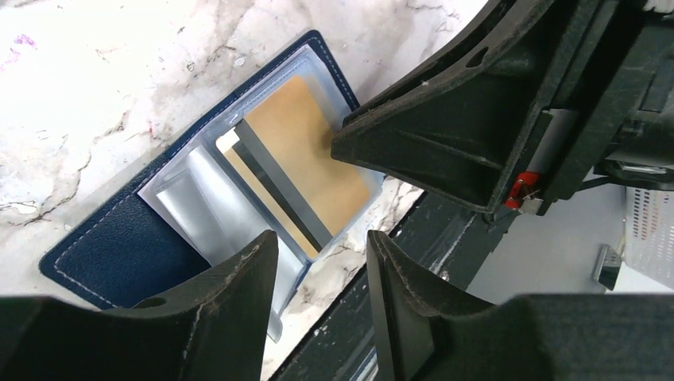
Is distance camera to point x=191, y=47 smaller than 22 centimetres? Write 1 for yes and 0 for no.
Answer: 1
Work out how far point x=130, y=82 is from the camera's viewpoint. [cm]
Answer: Point x=130, y=82 sits about 13.7 centimetres away.
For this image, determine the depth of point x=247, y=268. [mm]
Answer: The camera is 99 millimetres from point x=247, y=268.
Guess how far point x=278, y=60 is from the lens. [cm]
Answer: It's about 17.4 centimetres away.
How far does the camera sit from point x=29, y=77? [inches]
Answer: About 4.6 inches.
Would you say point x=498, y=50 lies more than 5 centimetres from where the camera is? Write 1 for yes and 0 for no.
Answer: 1
